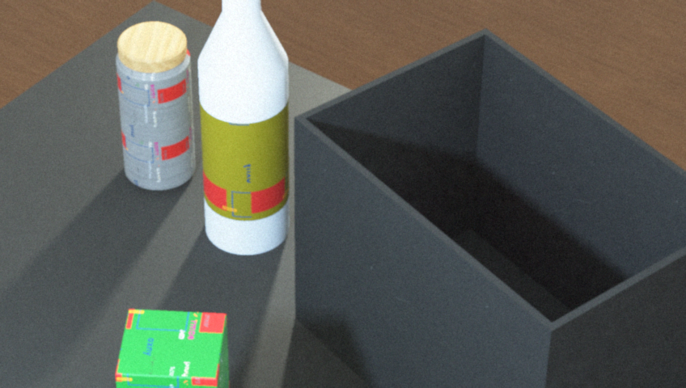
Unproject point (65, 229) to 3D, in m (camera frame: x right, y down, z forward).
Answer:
(-0.250, 0.033, 1.755)

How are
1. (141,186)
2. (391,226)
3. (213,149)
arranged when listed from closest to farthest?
(391,226) → (213,149) → (141,186)

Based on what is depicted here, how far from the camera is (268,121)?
164.3cm

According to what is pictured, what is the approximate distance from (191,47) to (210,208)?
300 millimetres

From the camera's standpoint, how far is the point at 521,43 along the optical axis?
327.5cm

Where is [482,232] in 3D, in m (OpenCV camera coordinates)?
(0.125, 0.035, 1.744)

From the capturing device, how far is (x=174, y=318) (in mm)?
1360

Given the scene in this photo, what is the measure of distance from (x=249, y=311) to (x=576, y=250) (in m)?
0.286

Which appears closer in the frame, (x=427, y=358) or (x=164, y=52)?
(x=427, y=358)

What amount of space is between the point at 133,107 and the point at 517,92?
353 millimetres

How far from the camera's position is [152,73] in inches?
67.18

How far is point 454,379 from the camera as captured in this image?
1.490 metres

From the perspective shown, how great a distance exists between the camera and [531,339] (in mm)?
1375

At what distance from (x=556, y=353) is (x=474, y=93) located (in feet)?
1.131

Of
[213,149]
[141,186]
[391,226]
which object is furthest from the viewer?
[141,186]

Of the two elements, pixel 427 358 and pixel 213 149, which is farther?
pixel 213 149

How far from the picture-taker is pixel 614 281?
160.9cm

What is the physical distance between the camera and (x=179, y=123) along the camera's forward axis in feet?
5.739

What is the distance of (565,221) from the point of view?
5.352ft

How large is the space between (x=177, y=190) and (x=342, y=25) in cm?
154.3

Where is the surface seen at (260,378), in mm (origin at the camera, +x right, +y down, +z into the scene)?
(-68, 154, 1617)

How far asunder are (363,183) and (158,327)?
219mm

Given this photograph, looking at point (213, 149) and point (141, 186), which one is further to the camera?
point (141, 186)
